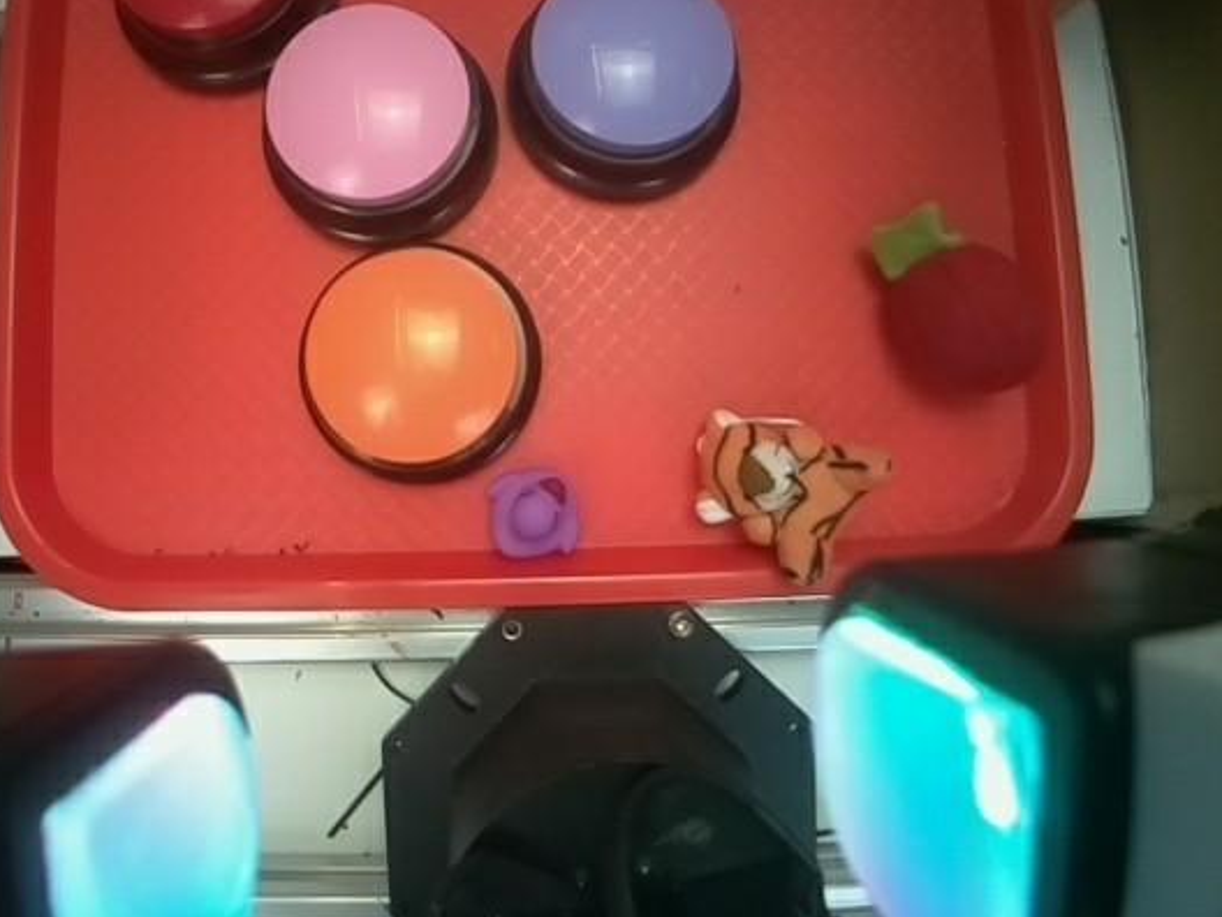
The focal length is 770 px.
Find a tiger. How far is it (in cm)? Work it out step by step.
Location: (774, 480)
Edge pixels: (706, 426), (841, 519)
Size in the image = sqrt((841 - 706)^2 + (519 - 426)^2) = 164 px
True size: about 5.6 cm
Distance = focal length * true size / size in the image = 770 * 5.6 / 164 = 26.3 cm
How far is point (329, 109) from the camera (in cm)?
25.9
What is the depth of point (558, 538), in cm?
27.1
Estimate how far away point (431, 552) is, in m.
0.28
